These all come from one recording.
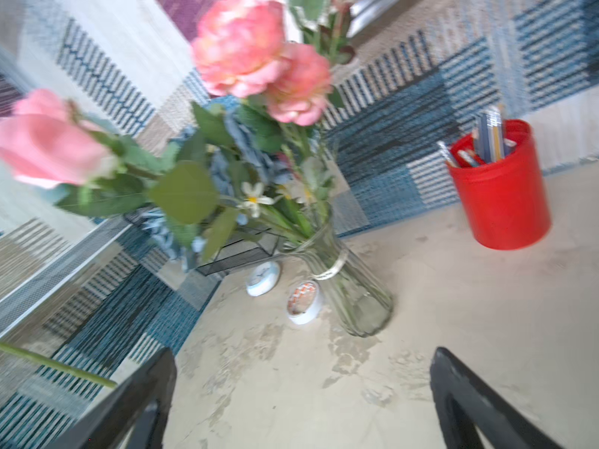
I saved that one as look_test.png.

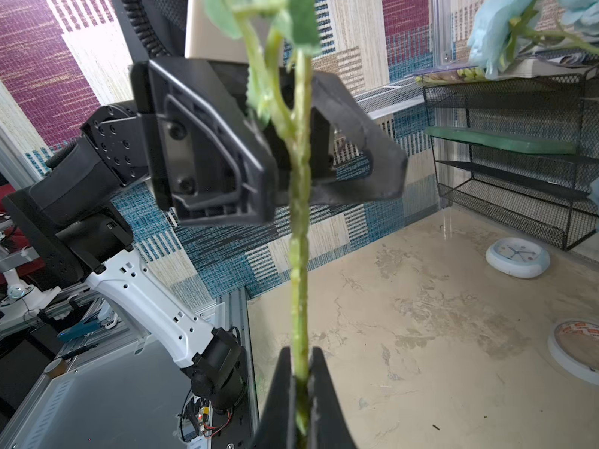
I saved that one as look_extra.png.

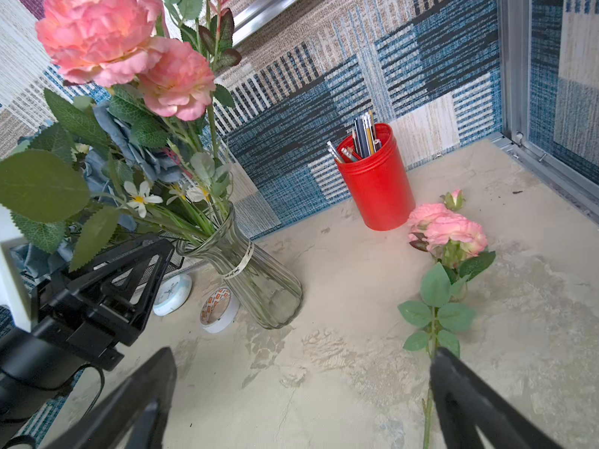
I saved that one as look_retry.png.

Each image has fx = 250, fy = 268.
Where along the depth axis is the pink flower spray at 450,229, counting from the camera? 34 cm
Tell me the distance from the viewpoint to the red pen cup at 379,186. 42 cm
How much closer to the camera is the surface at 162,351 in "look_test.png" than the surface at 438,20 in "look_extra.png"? 54 cm
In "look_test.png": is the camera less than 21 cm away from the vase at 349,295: No
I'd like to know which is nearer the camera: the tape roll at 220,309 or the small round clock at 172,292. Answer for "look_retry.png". The tape roll
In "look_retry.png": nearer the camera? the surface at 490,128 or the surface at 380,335 The surface at 380,335
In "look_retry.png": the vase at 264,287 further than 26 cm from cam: Yes
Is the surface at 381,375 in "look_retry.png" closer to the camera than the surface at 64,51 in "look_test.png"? Yes
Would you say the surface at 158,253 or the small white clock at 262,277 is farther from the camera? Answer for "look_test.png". The surface at 158,253
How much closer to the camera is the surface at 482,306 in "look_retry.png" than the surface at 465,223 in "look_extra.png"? 41 cm
